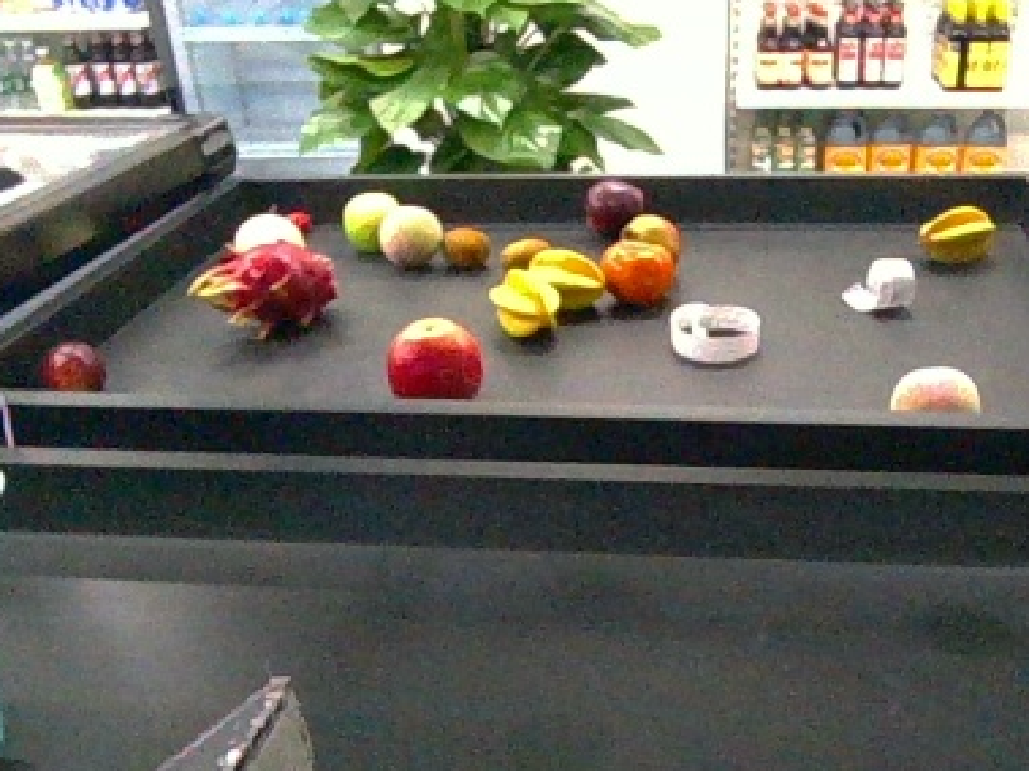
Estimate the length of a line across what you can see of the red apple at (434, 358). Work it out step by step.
Actual size ≈ 9.1 cm
Endpoints: (386, 358), (481, 358)
Apparent size = 481 - 386 = 95 px
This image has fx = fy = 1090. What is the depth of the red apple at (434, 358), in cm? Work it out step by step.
Distance = focal length * actual size / apparent size = 1090 * 9.1 / 95 = 104.4 cm
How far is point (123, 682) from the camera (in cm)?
73.3
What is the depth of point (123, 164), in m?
1.367
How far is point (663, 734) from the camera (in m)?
0.686
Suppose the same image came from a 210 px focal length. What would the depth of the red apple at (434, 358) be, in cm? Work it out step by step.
Distance = focal length * actual size / apparent size = 210 * 9.1 / 95 = 20.1 cm
